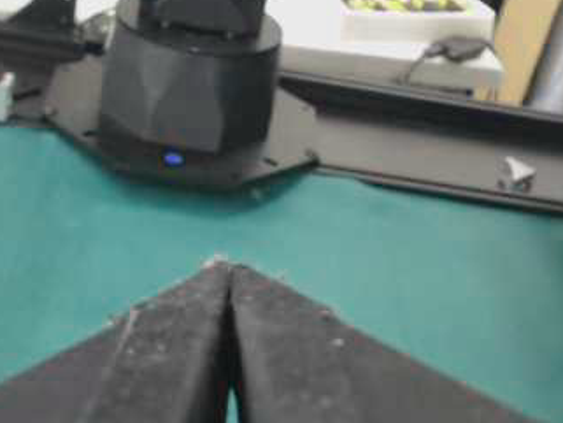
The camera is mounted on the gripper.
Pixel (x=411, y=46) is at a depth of 45.8 in.
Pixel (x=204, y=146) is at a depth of 31.2 in.
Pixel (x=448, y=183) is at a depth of 33.8 in.
